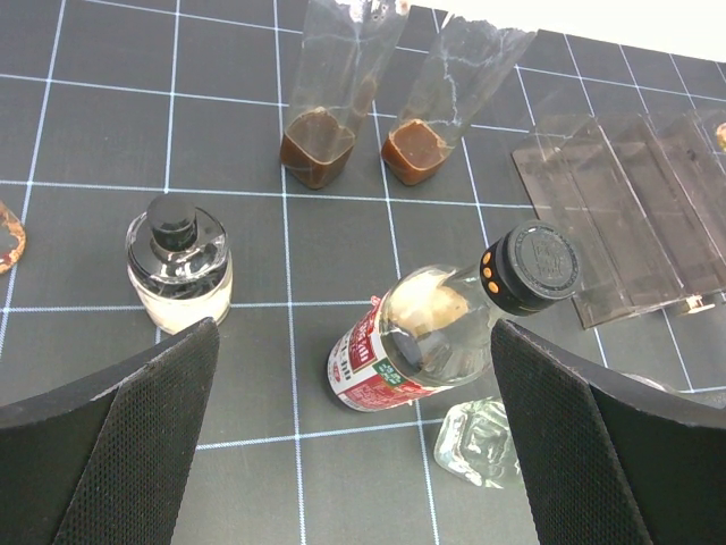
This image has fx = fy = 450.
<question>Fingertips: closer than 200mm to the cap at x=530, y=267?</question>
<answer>yes</answer>
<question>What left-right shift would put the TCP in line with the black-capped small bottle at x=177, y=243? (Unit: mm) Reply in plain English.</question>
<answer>99mm to the left, roughly.</answer>
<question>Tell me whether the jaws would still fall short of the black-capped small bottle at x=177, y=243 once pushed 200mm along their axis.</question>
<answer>no</answer>
